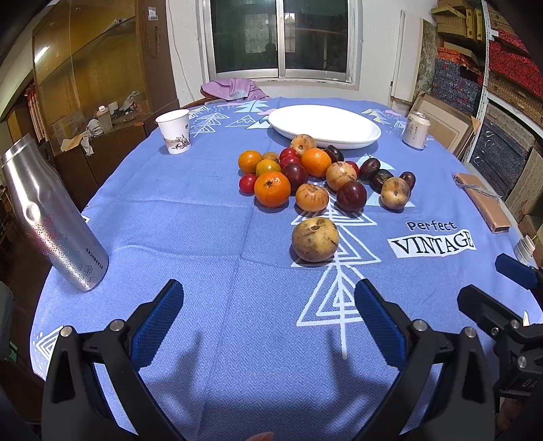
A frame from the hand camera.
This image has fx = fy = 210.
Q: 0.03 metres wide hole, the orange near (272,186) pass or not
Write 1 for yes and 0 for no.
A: 0
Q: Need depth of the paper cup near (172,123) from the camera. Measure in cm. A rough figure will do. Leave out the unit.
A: 35
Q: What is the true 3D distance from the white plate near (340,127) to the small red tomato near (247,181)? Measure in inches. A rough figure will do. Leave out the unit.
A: 13
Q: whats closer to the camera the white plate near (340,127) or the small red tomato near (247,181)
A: small red tomato
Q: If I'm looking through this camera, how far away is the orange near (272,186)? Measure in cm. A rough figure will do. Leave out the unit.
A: 24
